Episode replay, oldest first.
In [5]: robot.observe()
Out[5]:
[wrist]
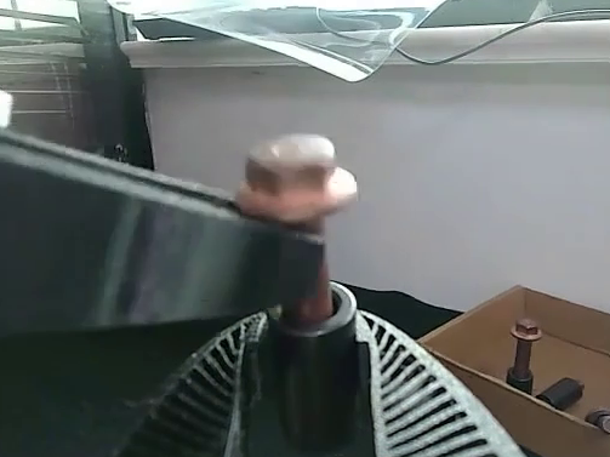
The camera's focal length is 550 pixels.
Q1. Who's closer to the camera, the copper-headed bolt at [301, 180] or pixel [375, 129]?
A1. copper-headed bolt at [301, 180]

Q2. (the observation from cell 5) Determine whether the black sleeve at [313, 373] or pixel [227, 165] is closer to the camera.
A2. black sleeve at [313, 373]

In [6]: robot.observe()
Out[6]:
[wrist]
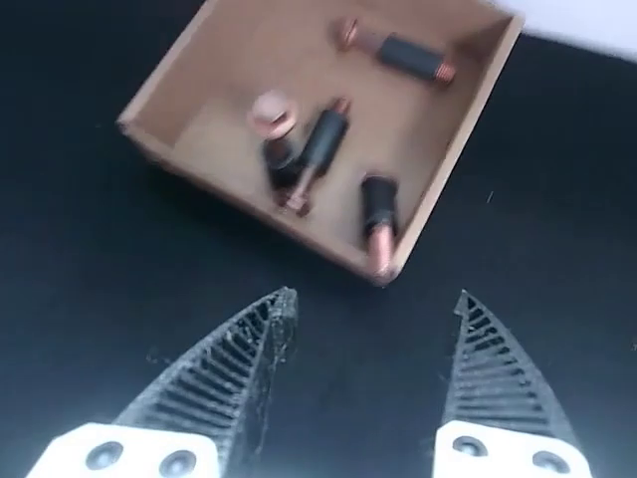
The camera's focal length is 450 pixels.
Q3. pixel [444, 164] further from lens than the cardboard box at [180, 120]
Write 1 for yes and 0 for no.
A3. 0

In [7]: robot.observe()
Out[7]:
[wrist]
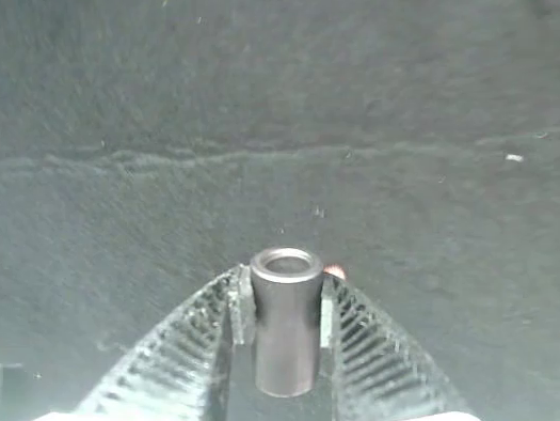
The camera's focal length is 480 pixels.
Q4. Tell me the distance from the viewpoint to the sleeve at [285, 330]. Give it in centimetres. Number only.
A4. 12.8

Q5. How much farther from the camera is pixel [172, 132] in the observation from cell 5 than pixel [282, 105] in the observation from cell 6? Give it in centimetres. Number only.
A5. 68.0

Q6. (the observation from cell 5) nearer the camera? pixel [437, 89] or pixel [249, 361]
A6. pixel [249, 361]

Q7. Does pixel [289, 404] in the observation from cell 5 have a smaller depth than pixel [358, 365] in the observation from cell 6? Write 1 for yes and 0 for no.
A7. 1

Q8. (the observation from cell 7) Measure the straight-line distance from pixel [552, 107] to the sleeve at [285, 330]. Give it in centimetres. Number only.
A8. 14.3

